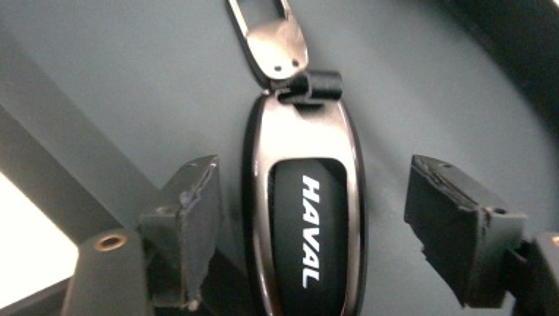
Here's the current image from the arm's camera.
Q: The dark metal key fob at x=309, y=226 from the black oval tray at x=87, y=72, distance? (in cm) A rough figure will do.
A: The black oval tray at x=87, y=72 lies at a distance from the dark metal key fob at x=309, y=226 of about 9 centimetres.
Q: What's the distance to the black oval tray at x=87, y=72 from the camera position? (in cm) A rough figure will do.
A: The black oval tray at x=87, y=72 sits 11 centimetres from the camera.
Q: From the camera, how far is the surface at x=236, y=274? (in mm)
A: The camera is separated from the surface at x=236, y=274 by 114 millimetres.
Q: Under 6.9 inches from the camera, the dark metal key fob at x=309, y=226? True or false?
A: true
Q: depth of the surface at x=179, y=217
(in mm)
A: The surface at x=179, y=217 sits 64 millimetres from the camera.
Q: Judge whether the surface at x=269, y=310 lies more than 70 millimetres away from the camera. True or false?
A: true
